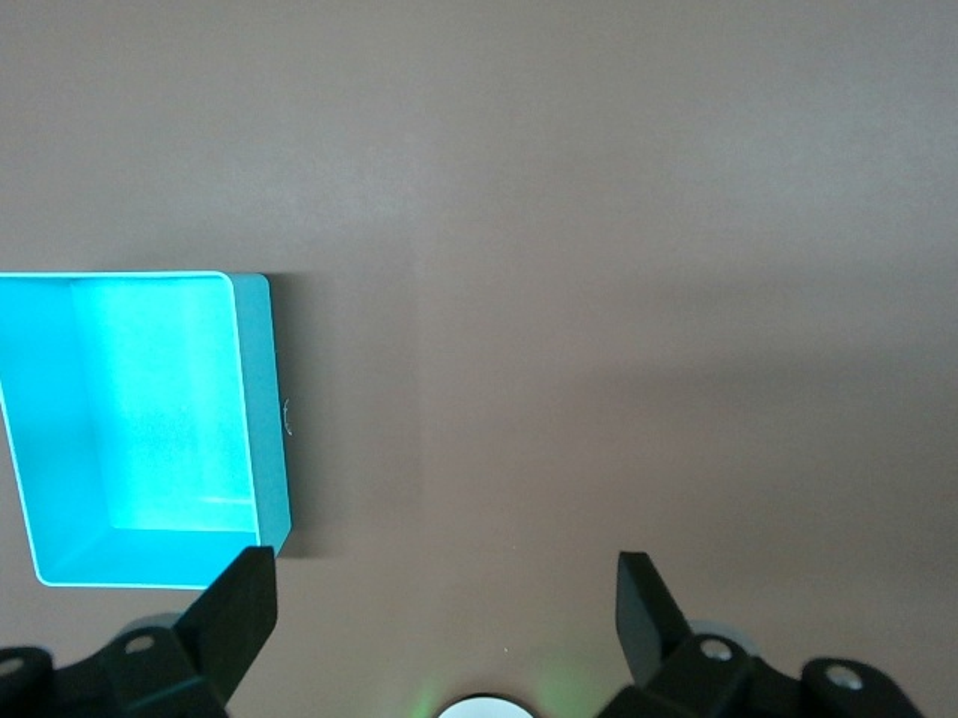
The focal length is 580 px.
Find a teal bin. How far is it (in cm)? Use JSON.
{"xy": [141, 395], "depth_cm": 64.9}
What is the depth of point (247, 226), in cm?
60.2
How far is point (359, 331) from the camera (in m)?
0.622
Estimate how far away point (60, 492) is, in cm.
62.1
